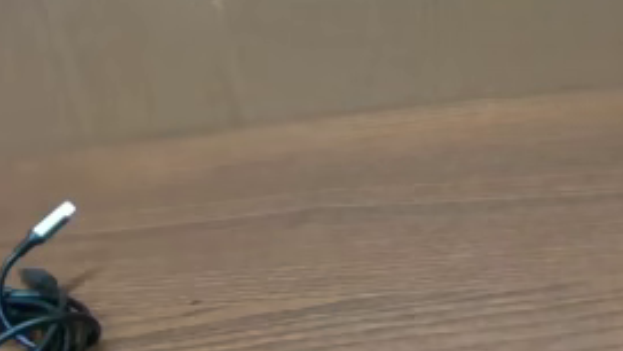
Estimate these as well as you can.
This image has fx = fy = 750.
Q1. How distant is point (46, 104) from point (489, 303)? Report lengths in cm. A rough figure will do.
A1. About 46 centimeters, straight-line.

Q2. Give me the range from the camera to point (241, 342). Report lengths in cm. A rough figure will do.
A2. 39 centimeters, roughly.

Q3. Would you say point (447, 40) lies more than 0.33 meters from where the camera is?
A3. yes

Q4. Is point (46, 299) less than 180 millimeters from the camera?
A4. no

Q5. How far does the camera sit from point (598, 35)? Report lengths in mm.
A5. Around 579 millimeters.

